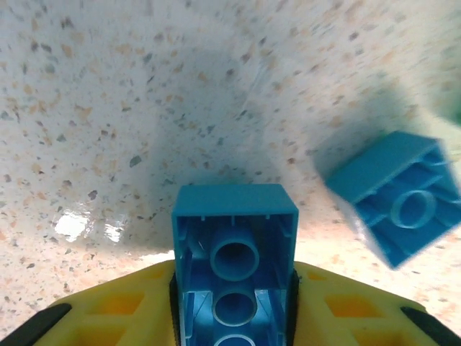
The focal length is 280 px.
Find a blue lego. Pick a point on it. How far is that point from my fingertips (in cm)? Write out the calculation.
Where the fingertips would meet: pixel (234, 275), depth ≈ 9.3 cm
Blue lego: pixel (399, 187), depth ≈ 8.7 cm
Ahead = object depth - fingertip depth = 8.7 - 9.3 = -0.6 cm
Right of the fingertips ≈ 5.2 cm
Down from the fingertips ≈ -2.9 cm
Total distance = √(ahead² + right² + down²) = √((-0.6)² + 5.2² + (-2.9)²) = 6.0 cm
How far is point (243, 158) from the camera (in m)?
0.10
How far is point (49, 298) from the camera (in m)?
0.10
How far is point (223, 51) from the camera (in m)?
0.09
